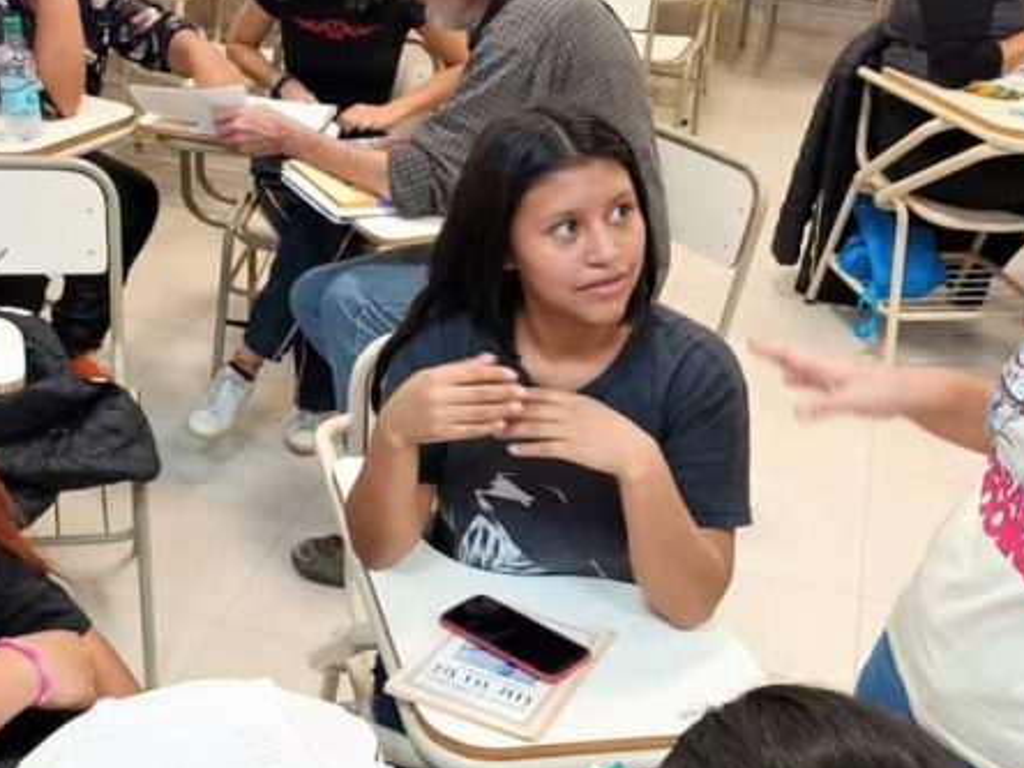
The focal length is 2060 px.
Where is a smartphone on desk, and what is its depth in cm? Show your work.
Pixel: (515, 637)
Opposite edges: (448, 610), (577, 665)
Size in the image = sqrt((577 - 448)^2 + (665 - 610)^2) = 140 px
True size ≈ 13.5 cm
Distance from the camera = focal length * true size / size in the image = 2060 * 13.5 / 140 = 198.6 cm
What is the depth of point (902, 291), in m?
4.20
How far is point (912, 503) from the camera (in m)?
3.60
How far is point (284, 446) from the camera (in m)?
3.68
